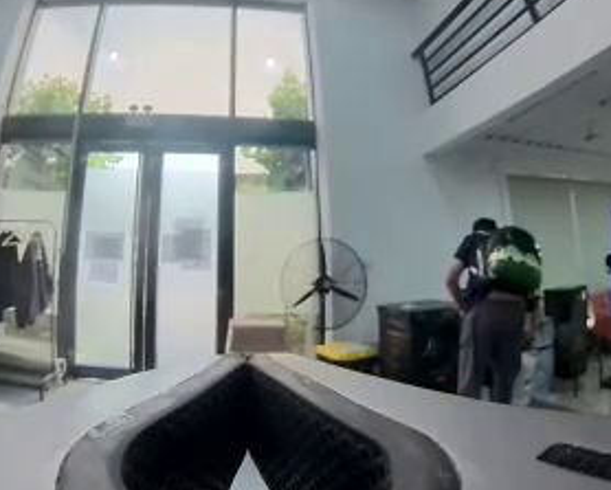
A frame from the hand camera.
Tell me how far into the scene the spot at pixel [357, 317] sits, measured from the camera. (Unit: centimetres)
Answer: 329.4
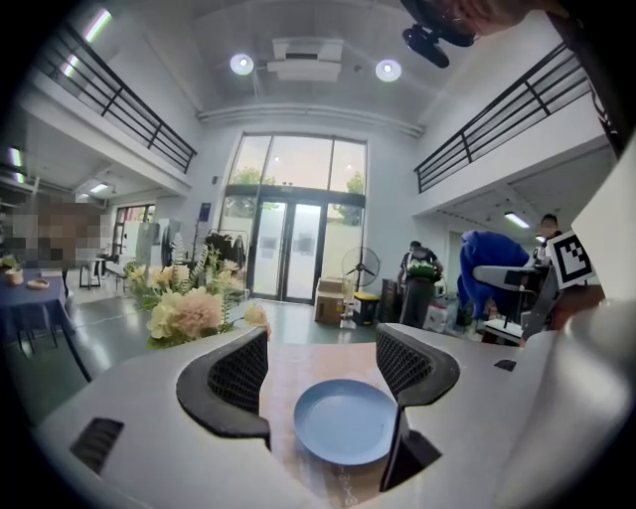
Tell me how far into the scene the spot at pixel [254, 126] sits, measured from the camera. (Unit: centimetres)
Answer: 317.5
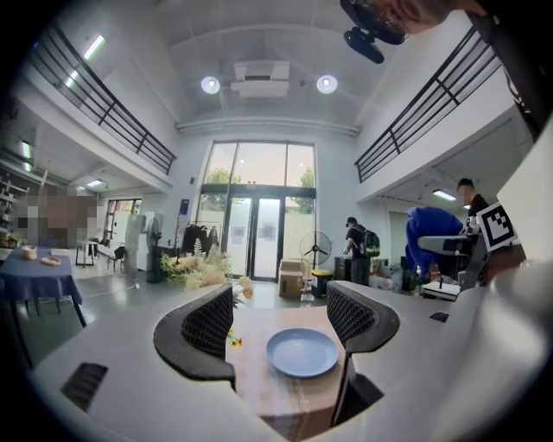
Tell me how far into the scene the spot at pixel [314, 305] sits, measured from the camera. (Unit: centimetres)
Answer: 220.9
